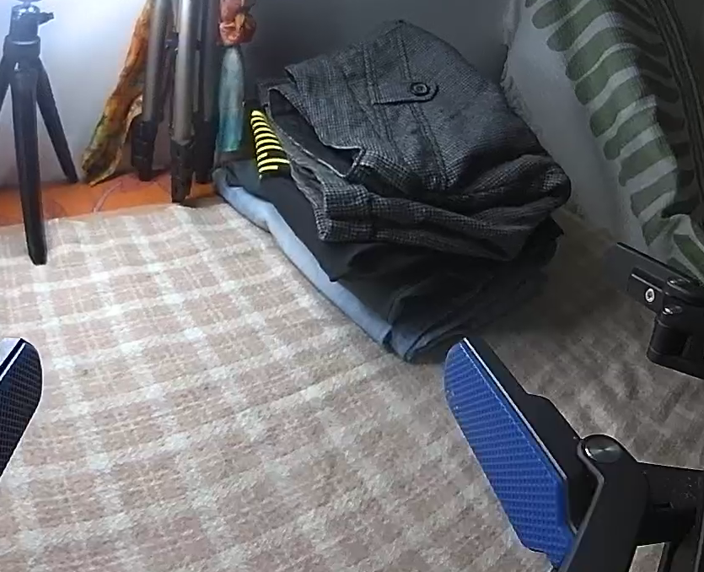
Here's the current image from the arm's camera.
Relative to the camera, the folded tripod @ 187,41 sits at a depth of 0.388 m.
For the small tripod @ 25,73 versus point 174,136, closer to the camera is the small tripod @ 25,73.
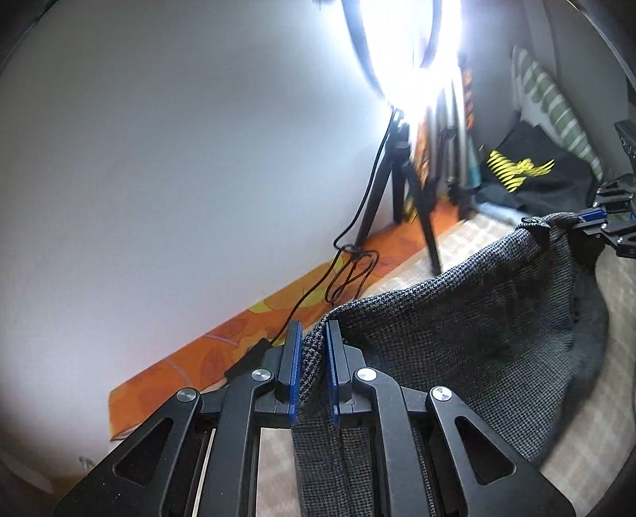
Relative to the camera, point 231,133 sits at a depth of 0.207 m.
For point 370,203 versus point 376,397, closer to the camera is point 376,397.
